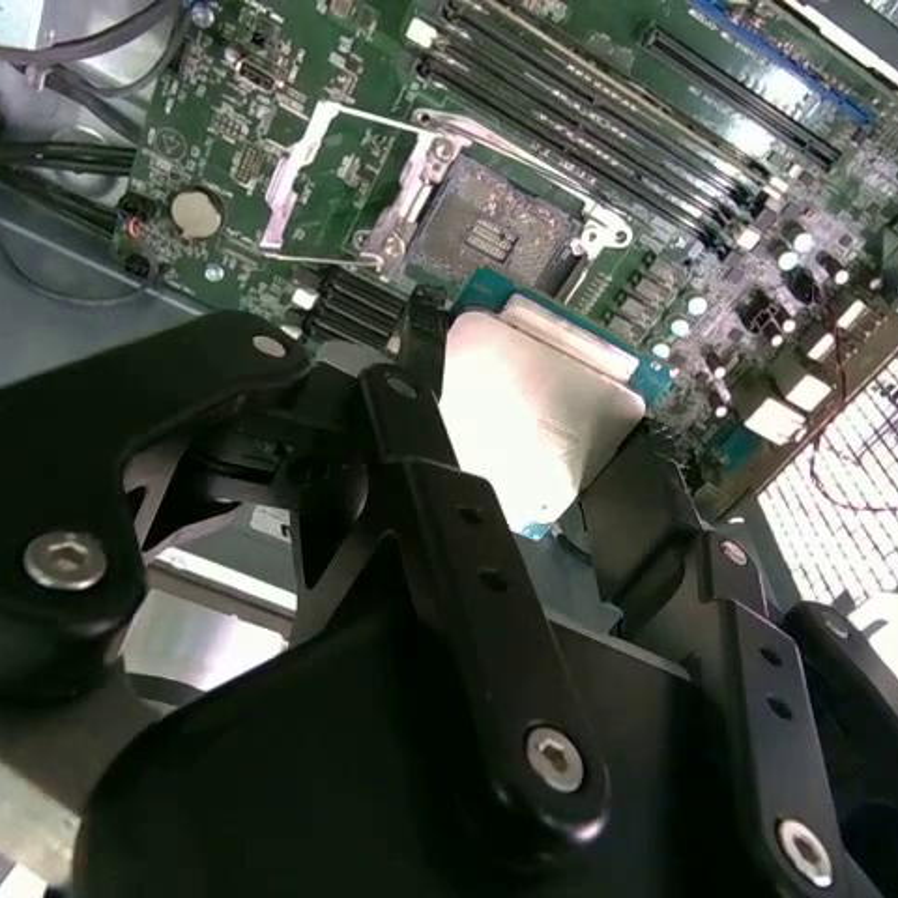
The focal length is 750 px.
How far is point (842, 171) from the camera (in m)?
0.297
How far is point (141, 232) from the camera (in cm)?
31.8
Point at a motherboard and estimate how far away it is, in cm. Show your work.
Location: (687, 169)
Edges: (120, 227), (887, 227)
Apparent size = 887 − 120 = 767 px
True size ≈ 31.6 cm
Distance = focal length × true size ÷ apparent size = 750 × 31.6 ÷ 767 = 30.9 cm
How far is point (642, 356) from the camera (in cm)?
14.4
